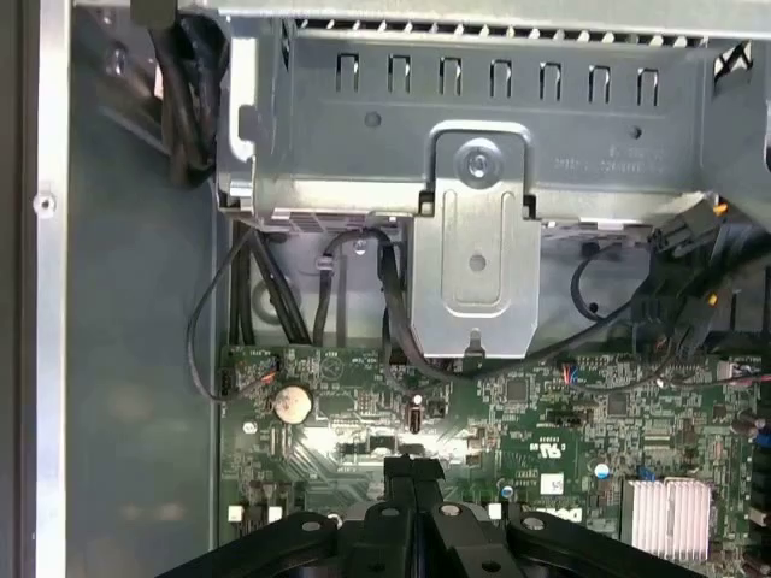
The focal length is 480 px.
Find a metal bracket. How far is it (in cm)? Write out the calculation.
Position in the image: (475, 259)
Opposite edges: (472, 348), (478, 122)
Size in the image = √((478 − 472)² + (348 − 122)²) = 226 px
Physical size ≈ 8.6 cm
Depth = focal length × physical size / size in the image = 480 × 8.6 / 226 = 18.3 cm
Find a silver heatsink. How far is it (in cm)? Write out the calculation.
Position in the image: (665, 514)
Opposite edges: (622, 520), (708, 520)
Size in the image = 708 − 622 = 86 px
Physical size ≈ 4.8 cm
Depth = focal length × physical size / size in the image = 480 × 4.8 / 86 = 26.8 cm
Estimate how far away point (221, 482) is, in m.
0.262
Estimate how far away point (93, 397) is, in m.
0.138
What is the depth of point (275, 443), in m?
0.262
